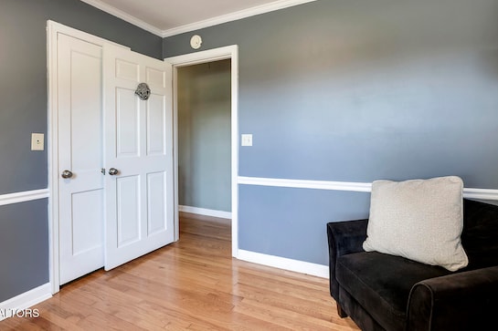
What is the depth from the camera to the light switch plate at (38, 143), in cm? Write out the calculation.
Edges: (37, 132), (37, 150)
Real size across the line of sight ≈ 13.6 cm
Size in the image = 150 - 132 = 18 px
Focal length ≈ 250 px
Distance = focal length · real size / size in the image = 250 · 13.6 / 18 = 188.9 cm
